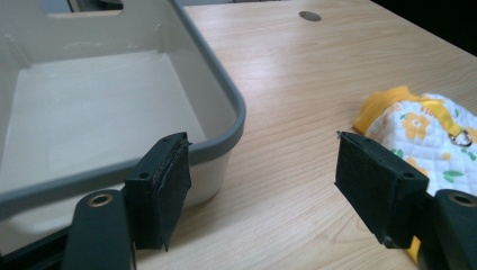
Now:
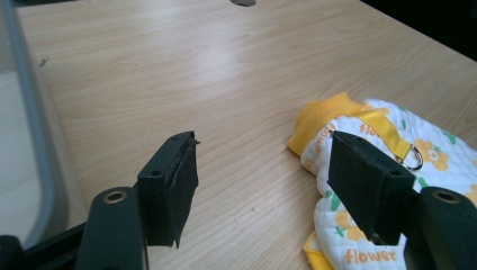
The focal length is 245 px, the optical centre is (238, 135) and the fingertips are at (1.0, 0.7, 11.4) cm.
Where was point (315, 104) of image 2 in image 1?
[380, 93]
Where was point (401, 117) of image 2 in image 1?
[454, 107]
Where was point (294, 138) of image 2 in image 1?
[360, 118]
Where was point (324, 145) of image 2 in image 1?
[390, 118]
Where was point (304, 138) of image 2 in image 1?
[371, 117]
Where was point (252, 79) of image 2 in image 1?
[321, 76]
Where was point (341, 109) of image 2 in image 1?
[404, 96]
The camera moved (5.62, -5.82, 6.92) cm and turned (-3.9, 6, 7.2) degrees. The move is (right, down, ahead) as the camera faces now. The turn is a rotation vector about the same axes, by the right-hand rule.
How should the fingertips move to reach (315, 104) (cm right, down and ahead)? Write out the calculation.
In image 1: (380, 93)
Lens distortion: small
Without the rotation = (380, 93) rotated by (3.9, -6, -7.2) degrees = (343, 63)
Shift in y = 63 − 104 = -41 px
Pixels from centre = 63 − 135 = -72 px
Depth = (focal length × move down − pixels from centre × move ahead) / shift = (245 × (-5.82) − (-72) × 6.92) / (-41) = (-1425.9 − (-498.24)) / (-41) = -927.66 / (-41) = 22.6 cm
Right of the camera = (x − centre x) × depth / focal length = (315 − 238) × 22.6 / 245 = 7.1 cm
Down from the camera = (y − centre y) × depth / focal length = (104 − 135) × 22.6 / 245 = -2.9 cm
Offset = (right, down, depth) − fingertips = (7.1, -2.9, 22.6) − (1.0, 0.7, 11.4) = (6.1, -3.6, 11.2) cm
Between the fingers? no
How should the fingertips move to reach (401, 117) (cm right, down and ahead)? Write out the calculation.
In image 1: (454, 107)
Lens distortion: small
Without the rotation = (454, 107) rotated by (3.9, -6, -7.2) degrees = (409, 69)
Shift in y = 69 − 117 = -48 px
Pixels from centre = 69 − 135 = -66 px
Depth = (focal length × move down − pixels from centre × move ahead) / shift = (245 × (-5.82) − (-66) × 6.92) / (-48) = (-1425.9 − (-456.72)) / (-48) = -969.18 / (-48) = 20.2 cm
Right of the camera = (x − centre x) × depth / focal length = (401 − 238) × 20.2 / 245 = 13.4 cm
Down from the camera = (y − centre y) × depth / focal length = (117 − 135) × 20.2 / 245 = -1.5 cm
Offset = (right, down, depth) − fingertips = (13.4, -1.5, 20.2) − (1.0, 0.7, 11.4) = (12.4, -2.2, 8.8) cm
Between the fingers? no
